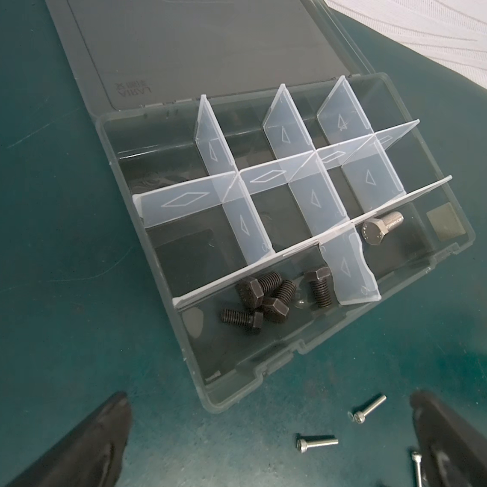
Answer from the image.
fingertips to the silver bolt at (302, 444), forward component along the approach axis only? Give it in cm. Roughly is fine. roughly 7 centimeters
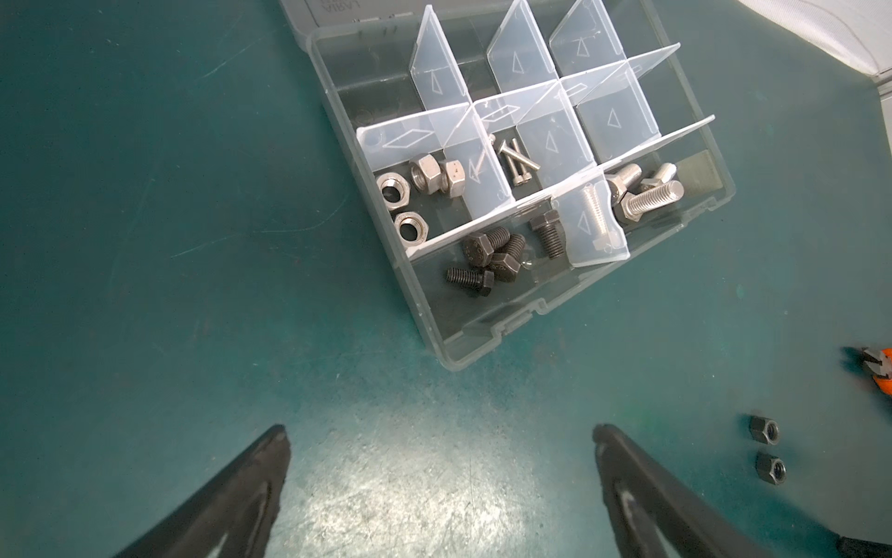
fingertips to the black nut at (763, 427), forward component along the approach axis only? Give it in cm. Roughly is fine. roughly 13 centimeters
